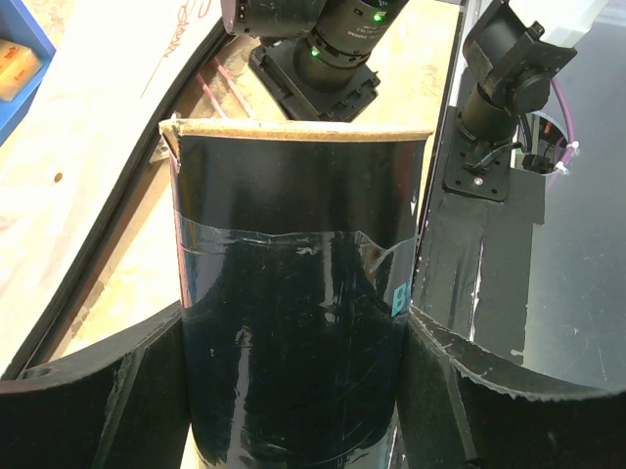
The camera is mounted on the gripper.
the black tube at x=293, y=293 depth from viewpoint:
3 in.
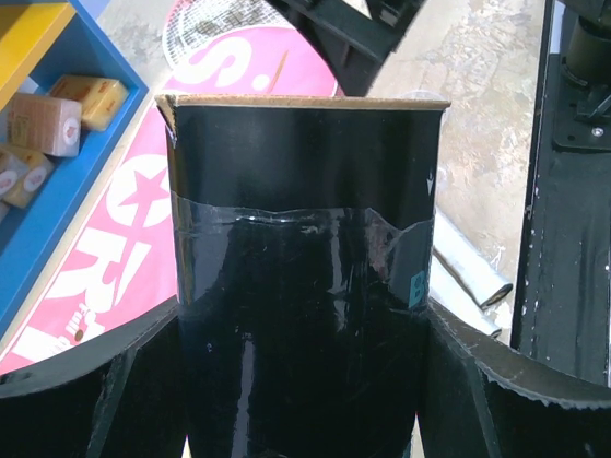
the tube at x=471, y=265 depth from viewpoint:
13 in.
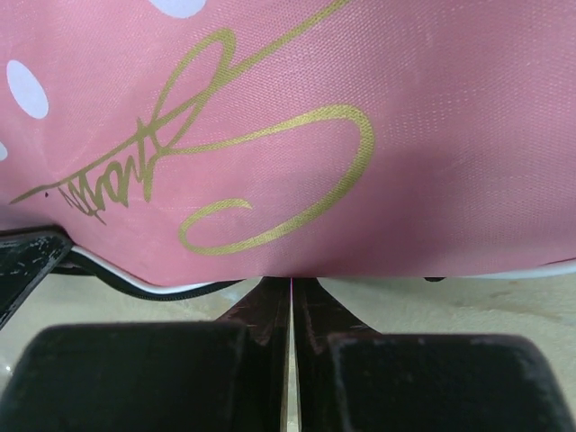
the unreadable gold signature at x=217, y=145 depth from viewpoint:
4 in.
